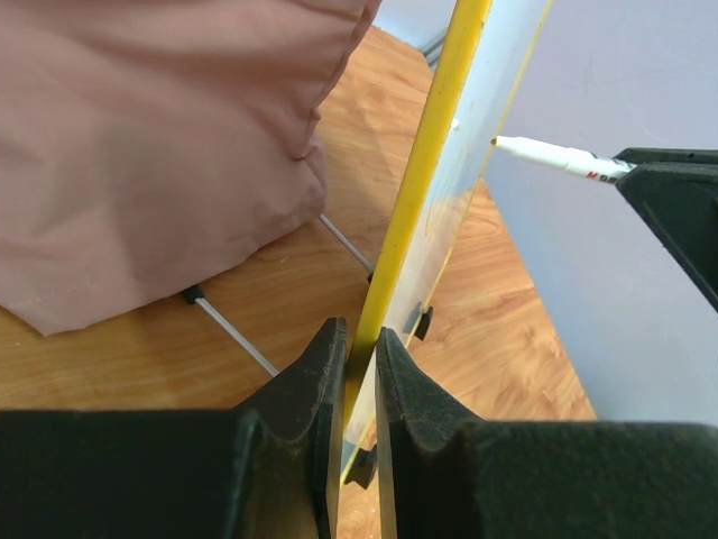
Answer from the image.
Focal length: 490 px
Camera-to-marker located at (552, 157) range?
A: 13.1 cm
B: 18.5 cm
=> B
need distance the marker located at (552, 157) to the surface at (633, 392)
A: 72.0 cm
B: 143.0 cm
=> A
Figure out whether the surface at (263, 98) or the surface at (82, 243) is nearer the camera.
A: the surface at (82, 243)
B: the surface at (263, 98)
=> A
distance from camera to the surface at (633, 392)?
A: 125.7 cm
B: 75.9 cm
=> B
